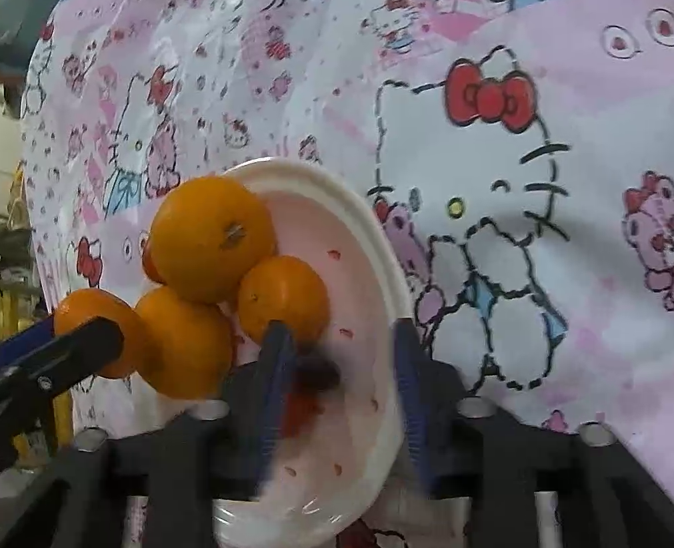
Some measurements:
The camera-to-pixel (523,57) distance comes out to 13.2 cm.
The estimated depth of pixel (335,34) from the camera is 19.6 cm.
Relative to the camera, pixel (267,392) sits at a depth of 9.0 cm.
